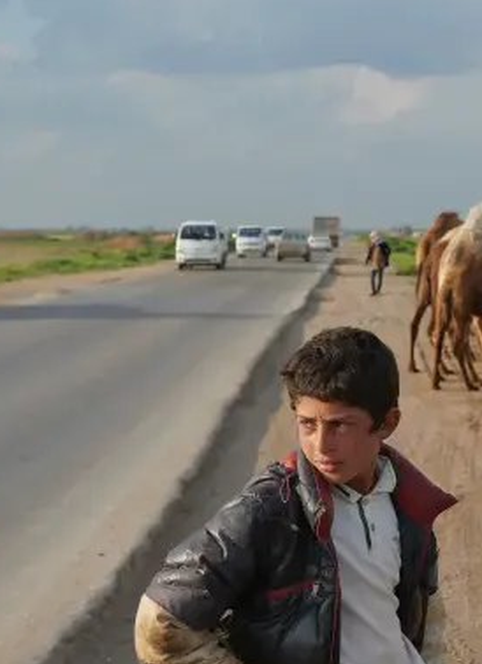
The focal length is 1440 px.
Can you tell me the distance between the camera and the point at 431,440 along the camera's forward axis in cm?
1319

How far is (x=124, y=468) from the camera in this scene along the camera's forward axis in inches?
445

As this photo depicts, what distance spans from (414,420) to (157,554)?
6.39m

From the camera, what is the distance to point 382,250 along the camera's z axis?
37.8m

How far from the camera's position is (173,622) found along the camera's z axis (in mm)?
2827

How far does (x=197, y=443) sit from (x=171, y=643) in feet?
31.7

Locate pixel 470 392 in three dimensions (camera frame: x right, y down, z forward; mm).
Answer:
(2752, 728, 17176)

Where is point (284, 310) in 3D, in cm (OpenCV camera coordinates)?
(92, -47, 3055)

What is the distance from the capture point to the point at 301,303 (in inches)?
1307

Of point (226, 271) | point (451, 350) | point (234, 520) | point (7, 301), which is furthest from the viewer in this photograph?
point (226, 271)

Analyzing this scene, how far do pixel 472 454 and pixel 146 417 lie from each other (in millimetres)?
3419

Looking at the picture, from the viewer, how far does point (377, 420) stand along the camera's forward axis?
120 inches

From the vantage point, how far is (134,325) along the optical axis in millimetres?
25340

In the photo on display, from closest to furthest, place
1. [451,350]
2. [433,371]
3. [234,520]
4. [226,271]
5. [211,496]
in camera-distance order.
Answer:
[234,520], [211,496], [433,371], [451,350], [226,271]

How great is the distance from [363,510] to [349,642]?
273 millimetres

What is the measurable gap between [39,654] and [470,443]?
7.08 m

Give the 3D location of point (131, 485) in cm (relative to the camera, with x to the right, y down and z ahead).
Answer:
(-81, 113, 1058)

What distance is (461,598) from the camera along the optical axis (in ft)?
24.9

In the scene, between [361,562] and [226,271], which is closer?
[361,562]

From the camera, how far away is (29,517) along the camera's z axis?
9530 mm

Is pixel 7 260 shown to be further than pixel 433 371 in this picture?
Yes

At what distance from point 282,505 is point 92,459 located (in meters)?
8.93

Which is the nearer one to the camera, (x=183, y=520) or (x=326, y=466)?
(x=326, y=466)
